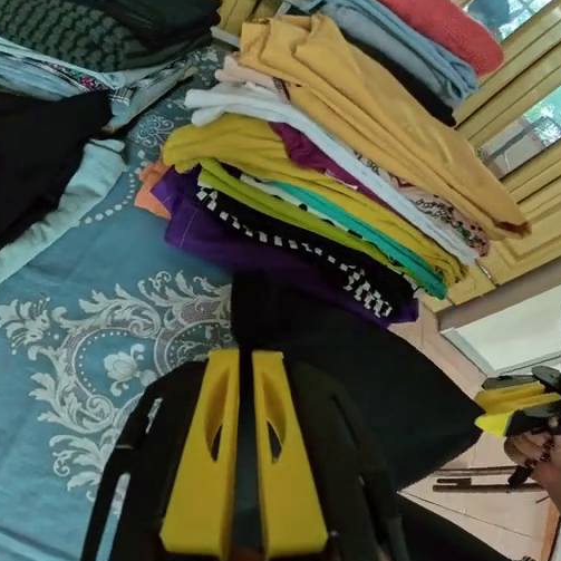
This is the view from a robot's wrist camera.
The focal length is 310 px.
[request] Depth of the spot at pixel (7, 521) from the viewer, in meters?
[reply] Roughly 0.223 meters
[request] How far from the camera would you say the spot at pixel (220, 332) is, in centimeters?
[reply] Roughly 51.6 centimeters
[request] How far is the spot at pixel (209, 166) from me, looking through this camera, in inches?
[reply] Roughly 18.6 inches
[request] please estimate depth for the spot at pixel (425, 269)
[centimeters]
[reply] Roughly 51.7 centimeters
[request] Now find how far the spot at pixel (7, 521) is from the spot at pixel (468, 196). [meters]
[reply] Roughly 0.793 meters
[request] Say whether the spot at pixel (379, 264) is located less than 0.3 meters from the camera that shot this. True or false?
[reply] False
